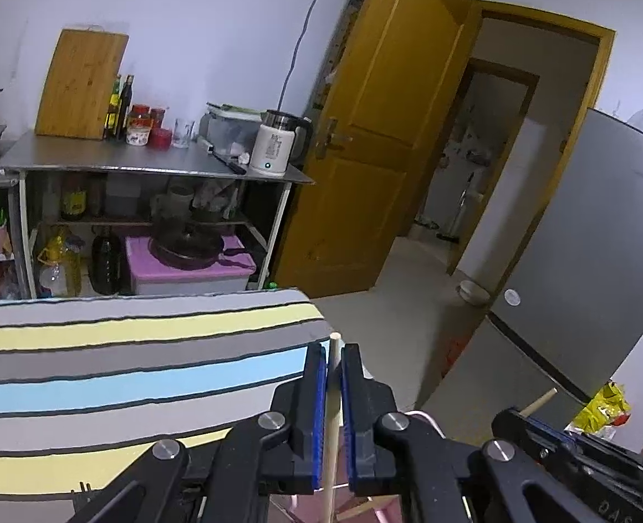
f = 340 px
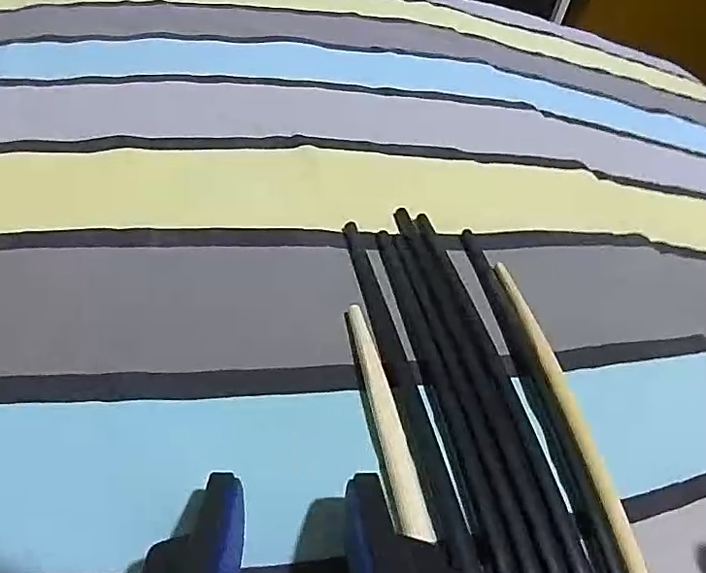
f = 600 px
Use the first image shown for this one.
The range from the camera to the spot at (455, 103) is 2.98 meters.
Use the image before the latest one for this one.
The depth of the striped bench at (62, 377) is 0.31 meters.
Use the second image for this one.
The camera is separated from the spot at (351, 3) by 0.36 meters.
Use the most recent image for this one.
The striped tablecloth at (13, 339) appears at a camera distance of 0.13 meters.
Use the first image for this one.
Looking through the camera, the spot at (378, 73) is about 1.34 meters away.
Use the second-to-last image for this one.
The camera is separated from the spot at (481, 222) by 2.79 meters.
